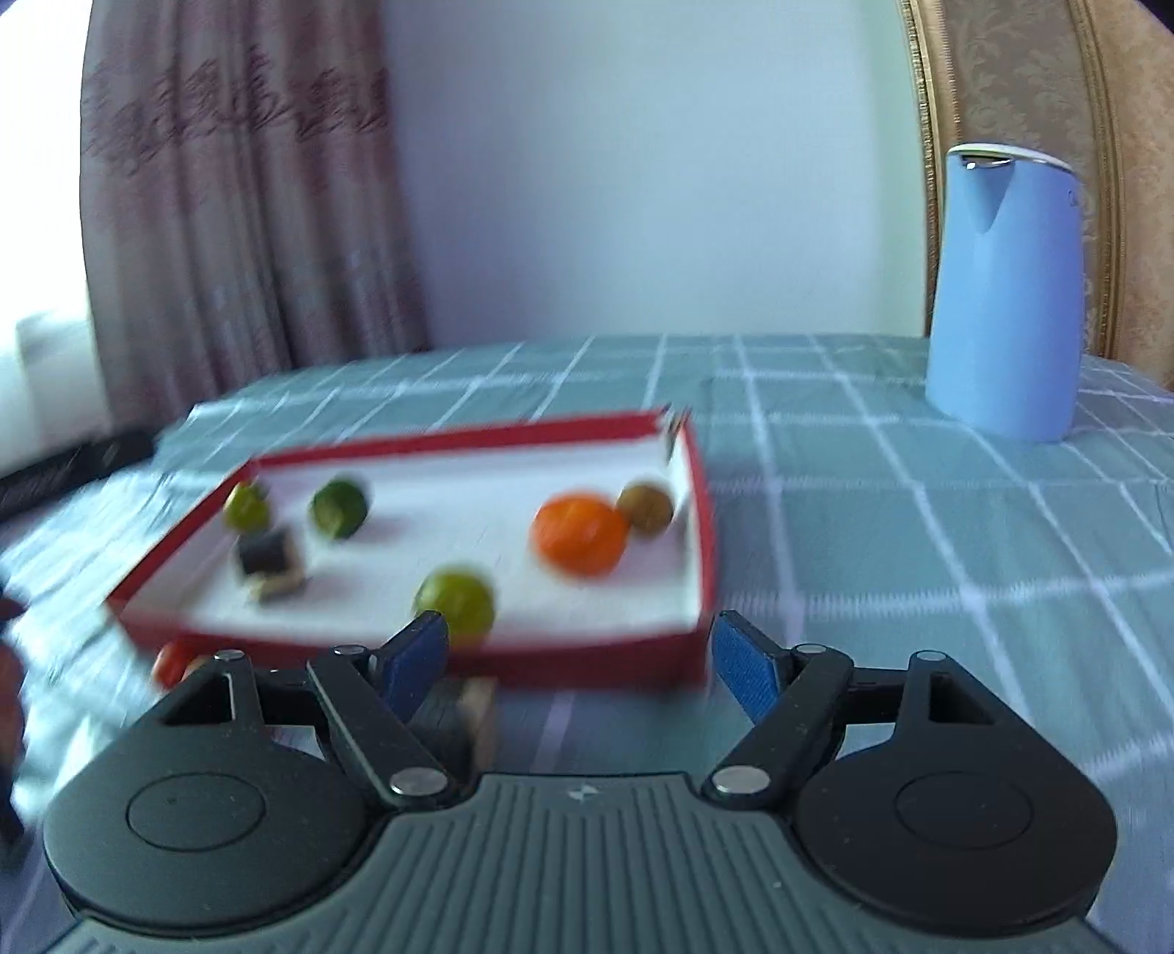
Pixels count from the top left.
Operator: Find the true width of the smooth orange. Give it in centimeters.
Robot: 4.4 cm
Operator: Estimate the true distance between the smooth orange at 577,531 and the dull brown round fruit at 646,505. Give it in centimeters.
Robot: 4.3 cm
